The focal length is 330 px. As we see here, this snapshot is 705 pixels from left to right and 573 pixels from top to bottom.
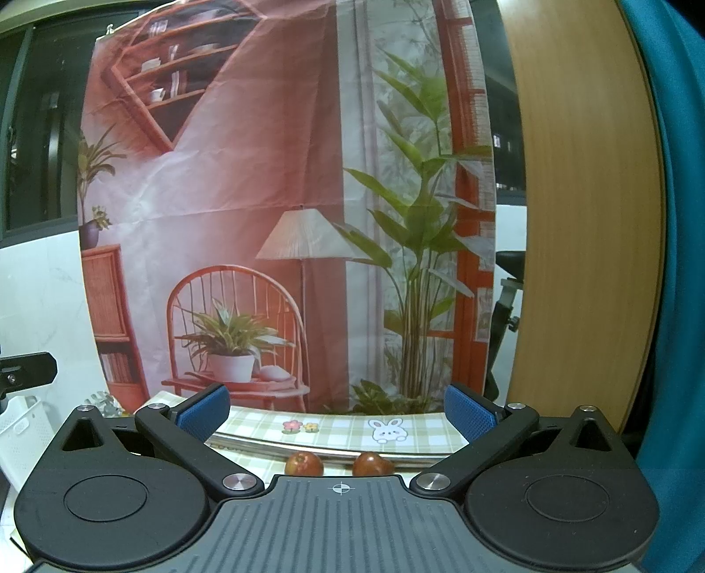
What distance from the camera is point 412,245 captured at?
825 mm

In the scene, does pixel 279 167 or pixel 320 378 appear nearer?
pixel 279 167

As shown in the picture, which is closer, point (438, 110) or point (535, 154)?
point (535, 154)

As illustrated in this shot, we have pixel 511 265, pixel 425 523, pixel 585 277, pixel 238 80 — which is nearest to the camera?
pixel 425 523

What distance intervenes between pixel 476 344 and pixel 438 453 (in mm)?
430

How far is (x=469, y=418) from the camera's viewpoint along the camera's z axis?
0.106 metres

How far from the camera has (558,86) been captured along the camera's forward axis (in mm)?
460

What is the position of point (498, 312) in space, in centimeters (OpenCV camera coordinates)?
(57.6, 1.6, 110.3)

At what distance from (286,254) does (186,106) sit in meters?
0.542

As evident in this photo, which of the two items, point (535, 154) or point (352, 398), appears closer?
point (535, 154)

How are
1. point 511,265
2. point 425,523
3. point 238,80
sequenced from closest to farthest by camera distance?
point 425,523
point 238,80
point 511,265

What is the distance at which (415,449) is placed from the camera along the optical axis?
59.6 centimetres

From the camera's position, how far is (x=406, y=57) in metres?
0.687

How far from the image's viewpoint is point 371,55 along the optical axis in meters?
0.690

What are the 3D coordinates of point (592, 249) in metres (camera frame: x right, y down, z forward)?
(0.488, -0.113, 0.492)

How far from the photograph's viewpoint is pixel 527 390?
0.682 m

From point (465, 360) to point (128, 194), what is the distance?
1.120 metres

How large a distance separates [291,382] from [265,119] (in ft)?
2.429

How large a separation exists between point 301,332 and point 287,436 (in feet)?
1.034

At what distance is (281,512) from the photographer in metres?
0.049

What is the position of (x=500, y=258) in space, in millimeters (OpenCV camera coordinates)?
(562, -171, 1045)

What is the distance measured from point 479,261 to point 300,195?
504 mm

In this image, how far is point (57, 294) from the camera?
106.4 centimetres
